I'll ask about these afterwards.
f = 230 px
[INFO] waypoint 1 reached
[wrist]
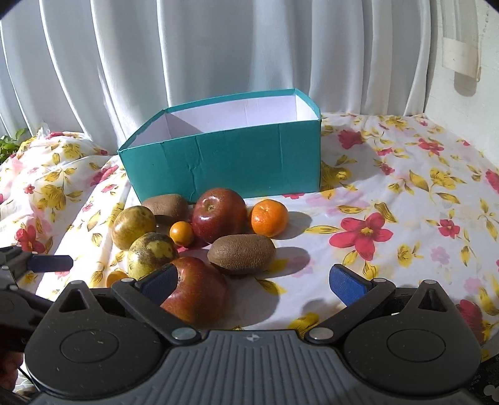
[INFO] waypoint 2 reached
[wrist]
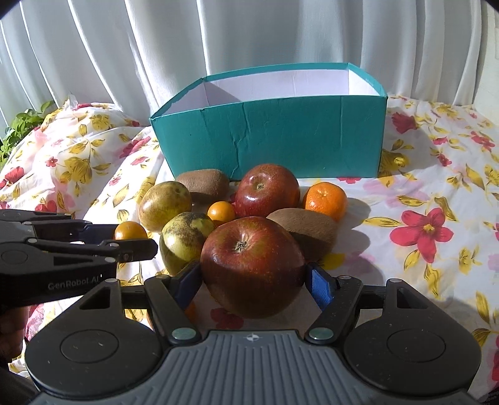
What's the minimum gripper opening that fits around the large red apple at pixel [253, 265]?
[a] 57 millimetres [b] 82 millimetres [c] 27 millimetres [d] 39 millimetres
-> [a]
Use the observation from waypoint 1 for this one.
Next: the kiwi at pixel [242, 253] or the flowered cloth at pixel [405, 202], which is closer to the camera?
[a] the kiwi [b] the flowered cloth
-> [a]
